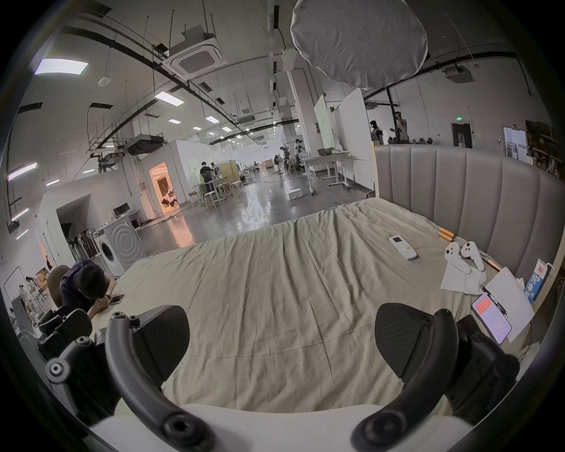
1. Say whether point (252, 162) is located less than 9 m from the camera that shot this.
Yes.
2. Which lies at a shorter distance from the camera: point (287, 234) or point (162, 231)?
Point (287, 234).
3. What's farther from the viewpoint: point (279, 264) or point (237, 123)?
Point (237, 123).
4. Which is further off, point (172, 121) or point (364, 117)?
Point (172, 121).
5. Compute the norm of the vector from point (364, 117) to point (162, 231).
5.32 m.
